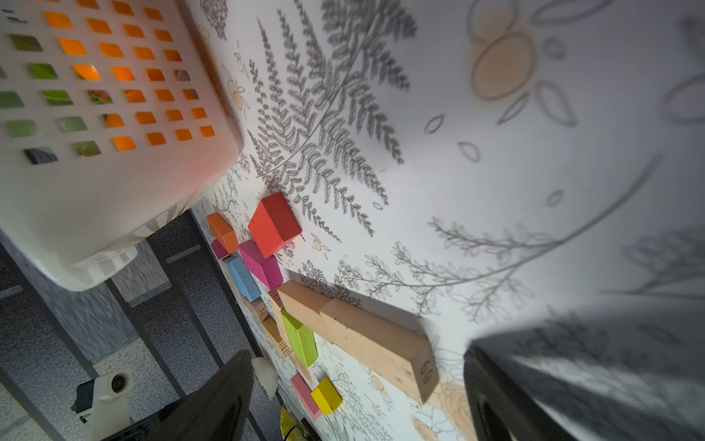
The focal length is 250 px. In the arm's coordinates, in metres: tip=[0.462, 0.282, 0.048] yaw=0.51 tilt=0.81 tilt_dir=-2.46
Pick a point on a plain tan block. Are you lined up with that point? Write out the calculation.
Plain tan block: at (385, 346)
Where the gripper would land if lowered vertically: (410, 309)
Error right in the image ≈ -0.002 m
Error up in the image ≈ -0.014 m
Image right, in the arm's axes = (cos(yaw), sin(yaw)) = (cos(0.51), sin(0.51)) = (0.873, 0.488)
Image up, in the arm's axes = (-sin(yaw), cos(yaw)) = (-0.488, 0.873)
Move = error right × image right + error up × image up = -0.002 × (0.873, 0.488) + (-0.014) × (-0.488, 0.873) = (0.005, -0.013) m
New position = tip + move = (0.462, 0.282) + (0.005, -0.013) = (0.467, 0.269) m
Length of the move = √(0.005² + (-0.013)²) = 0.014 m
Lined up (within 0.02 m)? 0.014 < 0.02, so yes
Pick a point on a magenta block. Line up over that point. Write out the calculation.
Magenta block: at (299, 384)
Where the gripper would land if lowered vertically: (410, 309)
Error right in the image ≈ -0.156 m
Error up in the image ≈ -0.305 m
Image right, in the arm's axes = (cos(yaw), sin(yaw)) = (cos(0.51), sin(0.51)) = (0.873, 0.488)
Image up, in the arm's axes = (-sin(yaw), cos(yaw)) = (-0.488, 0.873)
Move = error right × image right + error up × image up = -0.156 × (0.873, 0.488) + (-0.305) × (-0.488, 0.873) = (0.013, -0.342) m
New position = tip + move = (0.462, 0.282) + (0.013, -0.342) = (0.475, -0.060) m
Length of the move = √(0.013² + (-0.342)²) = 0.342 m
Lined up before moving (within 0.02 m)? 0.342 ≥ 0.02, so no
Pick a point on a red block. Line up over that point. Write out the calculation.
Red block: at (275, 227)
Where the gripper would land if lowered vertically: (410, 309)
Error right in the image ≈ -0.093 m
Error up in the image ≈ 0.005 m
Image right, in the arm's axes = (cos(yaw), sin(yaw)) = (cos(0.51), sin(0.51)) = (0.873, 0.488)
Image up, in the arm's axes = (-sin(yaw), cos(yaw)) = (-0.488, 0.873)
Move = error right × image right + error up × image up = -0.093 × (0.873, 0.488) + 0.005 × (-0.488, 0.873) = (-0.084, -0.041) m
New position = tip + move = (0.462, 0.282) + (-0.084, -0.041) = (0.378, 0.241) m
Length of the move = √((-0.084)² + (-0.041)²) = 0.093 m
Lined up before moving (within 0.02 m)? 0.093 ≥ 0.02, so no
